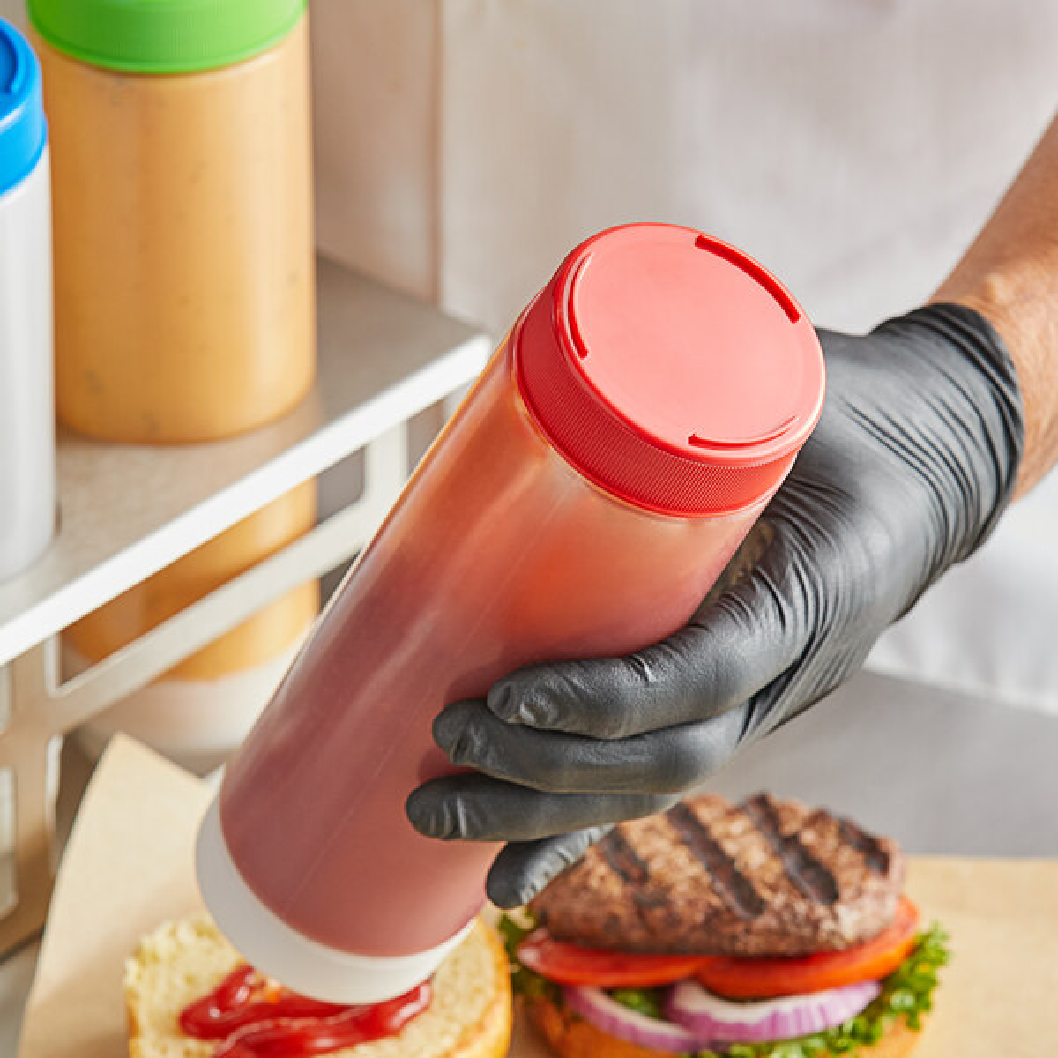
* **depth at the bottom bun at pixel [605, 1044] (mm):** 767
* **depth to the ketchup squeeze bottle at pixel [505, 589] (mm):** 544
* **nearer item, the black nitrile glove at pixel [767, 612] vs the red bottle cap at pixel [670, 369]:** red bottle cap
